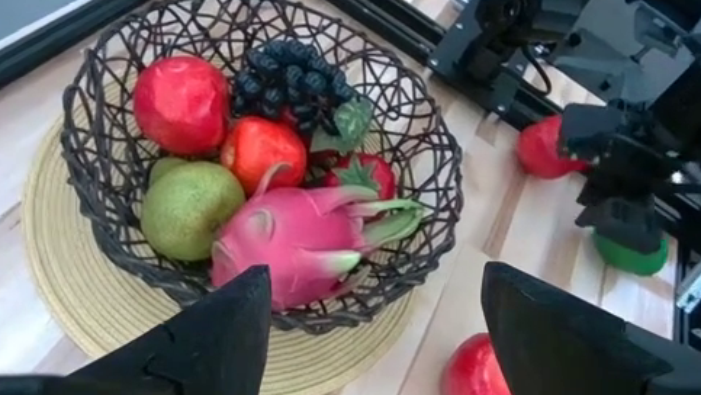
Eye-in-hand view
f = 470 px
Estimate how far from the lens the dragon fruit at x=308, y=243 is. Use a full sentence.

The camera depth at the dragon fruit at x=308, y=243 is 12.5 inches.

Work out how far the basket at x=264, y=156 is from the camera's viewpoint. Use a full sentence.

Measured from the camera, the basket at x=264, y=156 is 15.1 inches away.

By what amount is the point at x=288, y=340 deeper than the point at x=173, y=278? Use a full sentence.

The depth of the point at x=288, y=340 exceeds that of the point at x=173, y=278 by 4.5 inches.

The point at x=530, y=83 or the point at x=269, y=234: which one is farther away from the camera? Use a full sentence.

Of the point at x=530, y=83 and the point at x=269, y=234, the more remote from the camera is the point at x=530, y=83.

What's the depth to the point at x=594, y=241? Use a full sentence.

The point at x=594, y=241 appears at a camera distance of 23.1 inches.

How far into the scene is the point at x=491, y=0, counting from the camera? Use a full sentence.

The point at x=491, y=0 has a depth from the camera of 22.1 inches.

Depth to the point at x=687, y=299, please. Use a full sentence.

The camera is separated from the point at x=687, y=299 by 23.1 inches.

